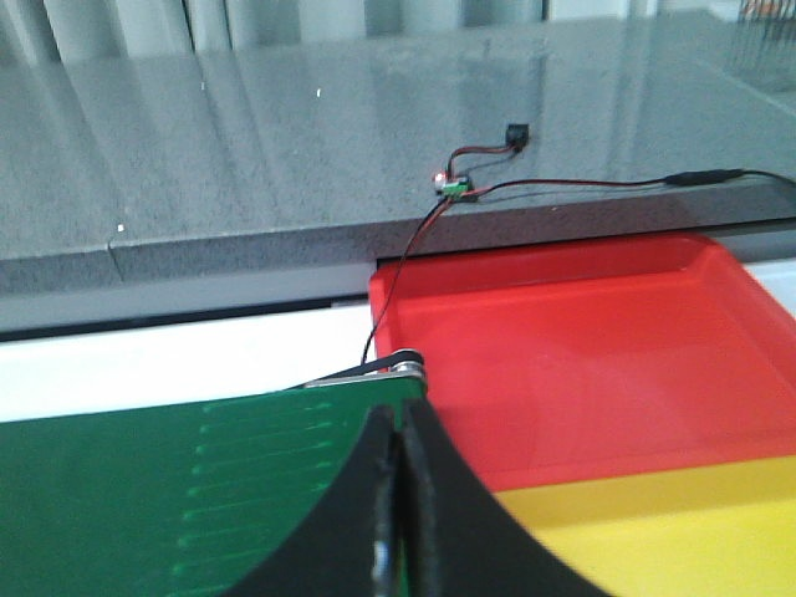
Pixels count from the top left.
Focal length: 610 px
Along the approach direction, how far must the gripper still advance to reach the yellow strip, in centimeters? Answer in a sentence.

That'd be 20 centimeters.

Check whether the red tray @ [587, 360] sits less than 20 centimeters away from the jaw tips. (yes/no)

no

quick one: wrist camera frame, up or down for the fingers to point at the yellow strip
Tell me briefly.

Down, as the camera sees it.

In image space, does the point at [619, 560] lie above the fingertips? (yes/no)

No.

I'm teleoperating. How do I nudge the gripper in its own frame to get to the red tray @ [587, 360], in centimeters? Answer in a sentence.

Go 15 centimeters right, 16 centimeters down and 35 centimeters forward.

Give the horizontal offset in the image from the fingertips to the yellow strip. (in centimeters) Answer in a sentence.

That's 19 centimeters right.

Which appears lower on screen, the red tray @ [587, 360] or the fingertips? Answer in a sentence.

The fingertips are lower in the image.

